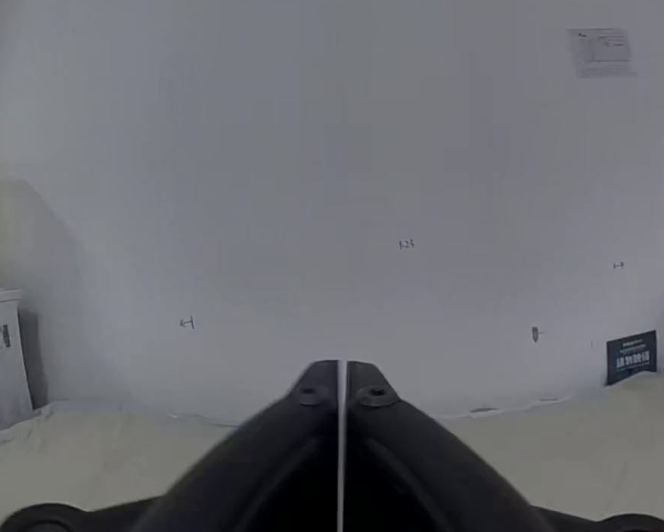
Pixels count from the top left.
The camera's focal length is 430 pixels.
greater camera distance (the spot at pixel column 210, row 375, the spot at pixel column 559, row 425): The spot at pixel column 210, row 375
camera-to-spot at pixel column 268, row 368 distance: 1.208 metres
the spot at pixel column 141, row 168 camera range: 1.225 metres
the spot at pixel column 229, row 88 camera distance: 1.166 metres
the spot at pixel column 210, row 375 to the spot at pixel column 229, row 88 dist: 0.849 metres
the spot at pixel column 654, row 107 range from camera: 1.006 metres
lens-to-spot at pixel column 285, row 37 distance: 1.132 metres
